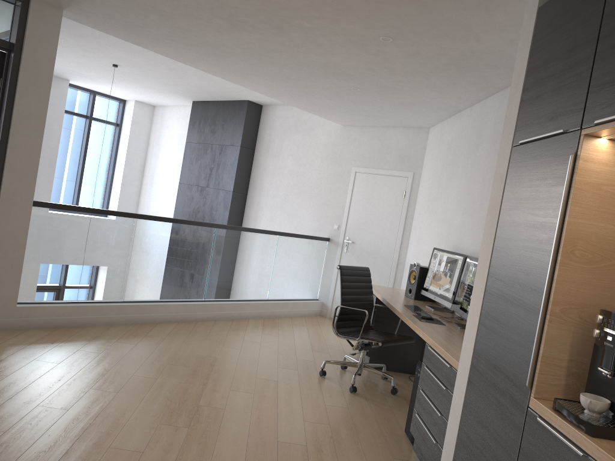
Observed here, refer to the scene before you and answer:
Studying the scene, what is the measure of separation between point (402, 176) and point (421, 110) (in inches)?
49.6

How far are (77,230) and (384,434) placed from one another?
3.21 metres

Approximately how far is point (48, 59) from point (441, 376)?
153 inches

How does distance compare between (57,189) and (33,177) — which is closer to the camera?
(33,177)

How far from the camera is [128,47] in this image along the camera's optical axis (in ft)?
21.3

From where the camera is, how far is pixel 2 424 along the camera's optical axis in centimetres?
285

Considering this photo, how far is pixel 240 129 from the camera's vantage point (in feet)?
28.0

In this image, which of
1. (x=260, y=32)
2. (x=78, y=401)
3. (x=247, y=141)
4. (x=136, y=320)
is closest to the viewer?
(x=78, y=401)

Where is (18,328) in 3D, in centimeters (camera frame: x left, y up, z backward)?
(245, -83, -450)

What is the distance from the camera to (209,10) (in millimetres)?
3794

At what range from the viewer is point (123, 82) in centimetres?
885

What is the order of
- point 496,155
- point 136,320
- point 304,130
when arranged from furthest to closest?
point 304,130
point 136,320
point 496,155

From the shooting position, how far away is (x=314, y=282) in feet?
24.5

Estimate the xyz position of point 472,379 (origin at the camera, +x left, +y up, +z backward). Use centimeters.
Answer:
(-82, -74, -264)

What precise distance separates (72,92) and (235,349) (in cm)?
730

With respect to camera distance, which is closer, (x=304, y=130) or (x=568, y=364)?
(x=568, y=364)

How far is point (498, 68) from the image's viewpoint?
3955 millimetres

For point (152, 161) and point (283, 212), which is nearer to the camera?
point (283, 212)

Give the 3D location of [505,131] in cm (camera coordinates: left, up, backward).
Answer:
(-102, 51, -275)

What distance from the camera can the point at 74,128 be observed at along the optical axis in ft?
33.5

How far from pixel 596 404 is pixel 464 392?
944 millimetres

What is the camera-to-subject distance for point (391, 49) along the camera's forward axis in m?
3.95

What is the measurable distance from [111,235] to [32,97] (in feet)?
4.66
